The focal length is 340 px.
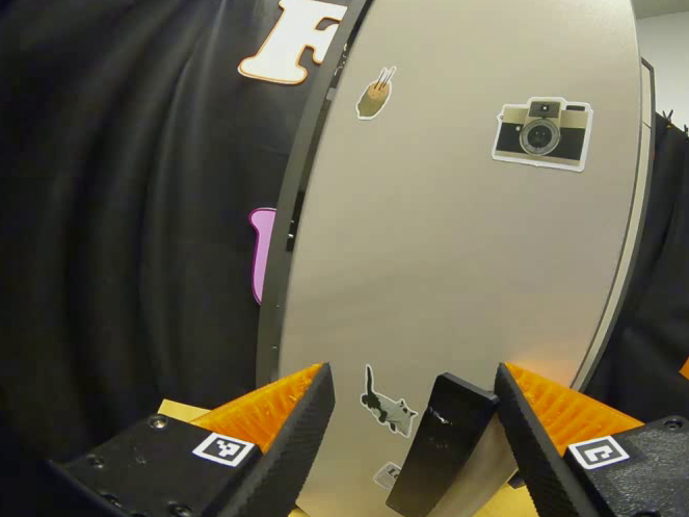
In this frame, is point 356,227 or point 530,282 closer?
point 530,282

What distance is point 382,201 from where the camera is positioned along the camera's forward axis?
0.191m

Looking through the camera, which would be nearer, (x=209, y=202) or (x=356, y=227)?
(x=356, y=227)

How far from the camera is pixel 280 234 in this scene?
263 mm

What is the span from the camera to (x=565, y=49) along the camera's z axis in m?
0.099

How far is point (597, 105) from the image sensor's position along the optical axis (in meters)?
0.092

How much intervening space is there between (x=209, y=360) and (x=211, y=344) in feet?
0.146

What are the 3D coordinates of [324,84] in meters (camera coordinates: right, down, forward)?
(-0.023, -0.159, 0.239)

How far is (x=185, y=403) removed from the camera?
2.173 ft

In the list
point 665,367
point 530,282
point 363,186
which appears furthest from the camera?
point 665,367

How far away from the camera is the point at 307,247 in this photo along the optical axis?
0.251 meters

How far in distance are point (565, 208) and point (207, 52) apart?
2.599 ft

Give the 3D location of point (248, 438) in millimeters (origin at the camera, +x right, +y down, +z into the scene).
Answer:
(-34, 64, 88)

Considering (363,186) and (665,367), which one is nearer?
(363,186)

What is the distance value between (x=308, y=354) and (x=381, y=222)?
134 mm

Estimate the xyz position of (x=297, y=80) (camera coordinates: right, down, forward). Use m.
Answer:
(-0.126, -0.438, 0.640)

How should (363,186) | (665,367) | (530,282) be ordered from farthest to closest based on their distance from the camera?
(665,367) > (363,186) > (530,282)

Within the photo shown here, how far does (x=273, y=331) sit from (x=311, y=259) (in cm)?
8.8

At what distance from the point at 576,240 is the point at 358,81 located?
0.669 feet

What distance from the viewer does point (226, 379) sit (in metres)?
0.687

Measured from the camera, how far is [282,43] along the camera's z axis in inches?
24.18

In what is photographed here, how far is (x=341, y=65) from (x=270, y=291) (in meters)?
0.225

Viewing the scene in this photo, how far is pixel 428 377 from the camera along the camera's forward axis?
0.161 meters
